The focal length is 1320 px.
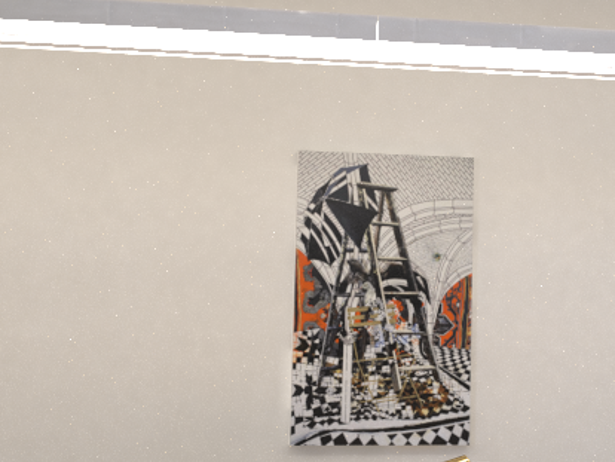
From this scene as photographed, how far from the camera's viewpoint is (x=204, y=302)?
5.37 metres

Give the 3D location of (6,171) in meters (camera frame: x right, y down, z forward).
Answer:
(-1.17, -0.24, 5.35)

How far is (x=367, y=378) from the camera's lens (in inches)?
211

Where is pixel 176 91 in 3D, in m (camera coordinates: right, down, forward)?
(-0.53, -0.57, 5.42)

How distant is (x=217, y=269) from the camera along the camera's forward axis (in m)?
5.38

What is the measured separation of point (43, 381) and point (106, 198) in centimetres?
75

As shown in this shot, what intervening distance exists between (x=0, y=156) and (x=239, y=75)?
0.99m

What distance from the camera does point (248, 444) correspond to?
535 cm

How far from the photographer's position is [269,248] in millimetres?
5403

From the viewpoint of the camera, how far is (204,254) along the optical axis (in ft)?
17.7

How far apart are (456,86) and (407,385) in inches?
49.8

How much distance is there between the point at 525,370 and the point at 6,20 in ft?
8.79

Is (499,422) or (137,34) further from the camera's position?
(499,422)

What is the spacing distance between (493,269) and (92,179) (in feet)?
5.47

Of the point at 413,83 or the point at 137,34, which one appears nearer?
the point at 137,34

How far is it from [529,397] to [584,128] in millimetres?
1167

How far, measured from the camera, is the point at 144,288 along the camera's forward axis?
5355 mm

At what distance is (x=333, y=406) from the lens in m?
5.33

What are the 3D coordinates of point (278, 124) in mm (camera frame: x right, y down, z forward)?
(-115, -439, 5442)

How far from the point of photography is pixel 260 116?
17.8ft
